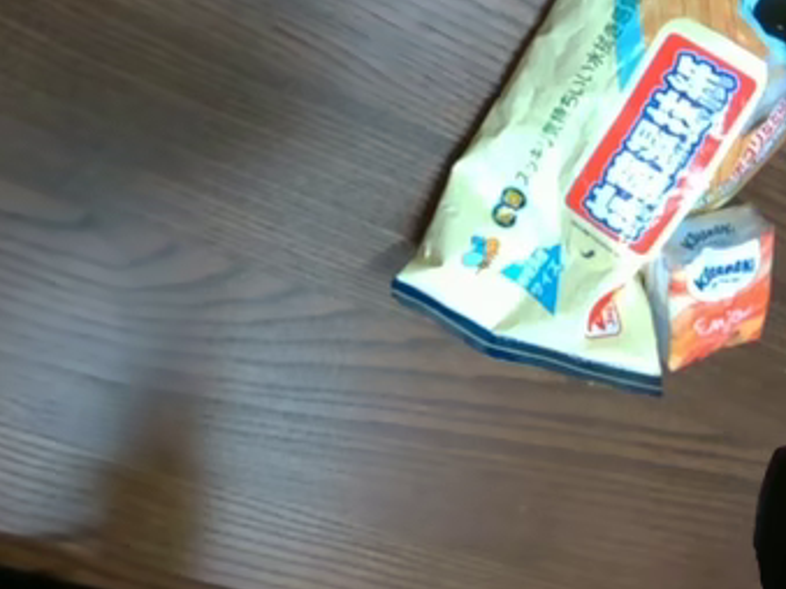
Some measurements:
Could you estimate how far the foil snack pouch seen at (x=715, y=22) is from the camera? -> 12.7 inches
What distance is the small packet seen at (x=710, y=272) from the camera at? -> 13.5 inches
Tell me the width of the small packet seen at (x=710, y=272) in the real world. -> 2.1 inches
